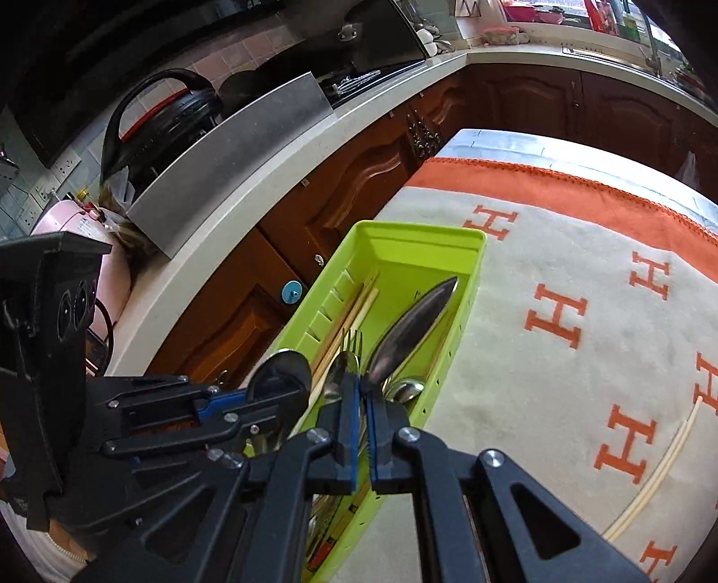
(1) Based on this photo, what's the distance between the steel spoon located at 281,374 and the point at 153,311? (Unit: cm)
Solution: 20.5 centimeters
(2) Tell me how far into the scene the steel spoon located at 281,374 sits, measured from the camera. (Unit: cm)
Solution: 14.9 centimeters
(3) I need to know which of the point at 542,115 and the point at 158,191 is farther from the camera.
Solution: The point at 542,115
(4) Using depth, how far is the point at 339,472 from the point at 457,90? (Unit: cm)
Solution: 85.6 centimeters
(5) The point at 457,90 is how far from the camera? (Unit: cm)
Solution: 54.8 centimeters
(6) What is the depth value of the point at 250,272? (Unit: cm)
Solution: 34.4 centimeters
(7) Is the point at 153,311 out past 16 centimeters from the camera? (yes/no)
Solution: Yes
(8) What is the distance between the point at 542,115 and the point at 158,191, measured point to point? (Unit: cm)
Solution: 95.1 centimeters
